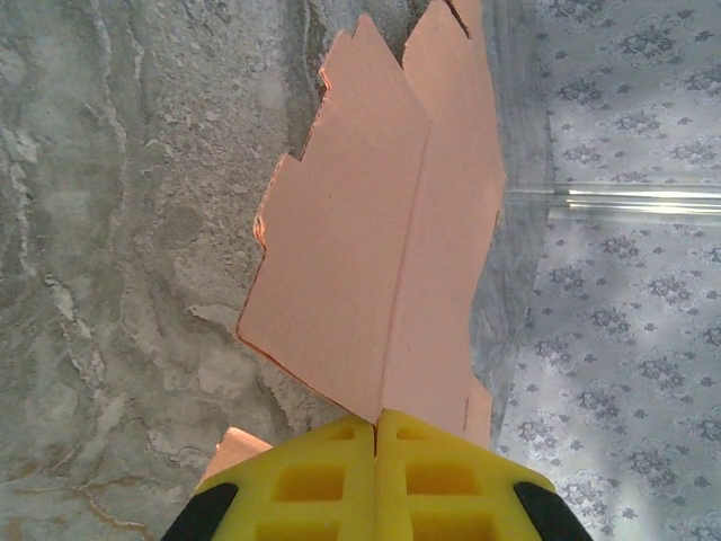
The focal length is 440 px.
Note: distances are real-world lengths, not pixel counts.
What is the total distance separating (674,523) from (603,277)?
0.311 m

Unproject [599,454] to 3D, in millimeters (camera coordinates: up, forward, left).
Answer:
(-228, 543, -290)

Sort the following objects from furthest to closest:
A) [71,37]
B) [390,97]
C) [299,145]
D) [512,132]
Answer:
1. [512,132]
2. [390,97]
3. [299,145]
4. [71,37]

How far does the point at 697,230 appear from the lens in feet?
2.006

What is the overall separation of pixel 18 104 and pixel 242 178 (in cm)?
6.0

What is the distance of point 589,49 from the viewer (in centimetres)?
47.8

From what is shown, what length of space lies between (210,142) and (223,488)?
0.319ft

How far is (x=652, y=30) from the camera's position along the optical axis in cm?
44.2

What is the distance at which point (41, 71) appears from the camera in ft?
0.295

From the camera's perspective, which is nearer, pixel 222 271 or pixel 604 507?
pixel 222 271

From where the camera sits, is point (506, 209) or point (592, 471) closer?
point (506, 209)

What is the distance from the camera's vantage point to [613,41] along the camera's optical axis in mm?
462

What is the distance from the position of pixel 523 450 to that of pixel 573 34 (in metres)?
0.504

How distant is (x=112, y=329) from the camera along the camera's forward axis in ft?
0.357

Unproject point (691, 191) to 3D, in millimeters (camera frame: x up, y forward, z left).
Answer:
(112, 610, -454)

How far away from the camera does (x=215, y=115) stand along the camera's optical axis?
5.02 inches

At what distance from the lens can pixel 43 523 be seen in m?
0.100
